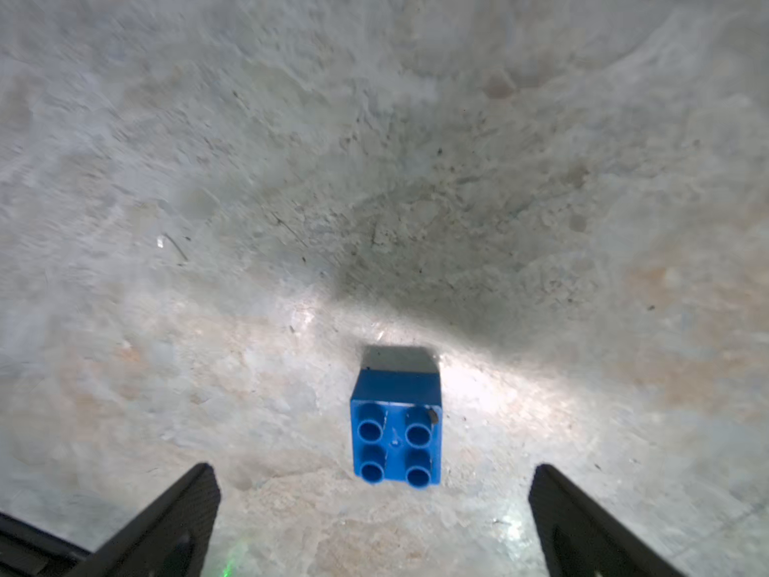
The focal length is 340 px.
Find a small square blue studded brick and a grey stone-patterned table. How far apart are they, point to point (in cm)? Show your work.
Small square blue studded brick: pixel (396, 435), depth ≈ 11.5 cm
Grey stone-patterned table: pixel (107, 186), depth ≈ 12.7 cm
Gap in the image plane ≈ 13.7 cm
Depth gap = 12.7 − 11.5 = 1.2 cm
Distance = √(gap in the image plane² + depth gap²) = √(13.7² + 1.2²) = 13.8 cm
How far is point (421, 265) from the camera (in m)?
0.117
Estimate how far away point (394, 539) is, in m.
0.155
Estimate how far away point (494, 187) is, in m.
0.106
